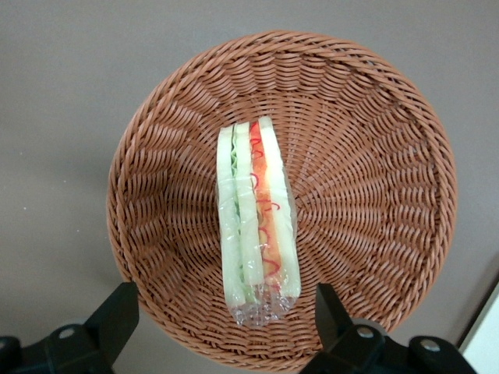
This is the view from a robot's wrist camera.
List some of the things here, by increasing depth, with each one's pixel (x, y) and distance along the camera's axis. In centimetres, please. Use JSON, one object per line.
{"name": "wrapped sandwich", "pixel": [256, 210], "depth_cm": 20.7}
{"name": "brown wicker basket", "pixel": [369, 162], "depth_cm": 28.7}

